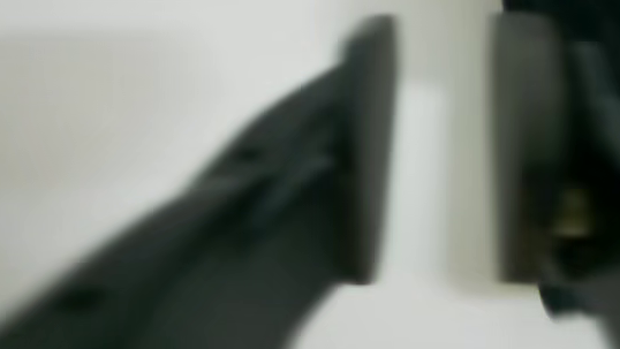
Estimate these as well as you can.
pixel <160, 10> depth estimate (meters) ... 0.190
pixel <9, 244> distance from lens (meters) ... 0.232
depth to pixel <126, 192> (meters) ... 0.215
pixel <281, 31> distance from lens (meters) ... 0.184
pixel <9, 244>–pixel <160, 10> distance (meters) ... 0.095
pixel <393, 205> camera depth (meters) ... 0.196
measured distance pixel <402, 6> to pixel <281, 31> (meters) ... 0.036
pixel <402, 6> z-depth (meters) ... 0.173
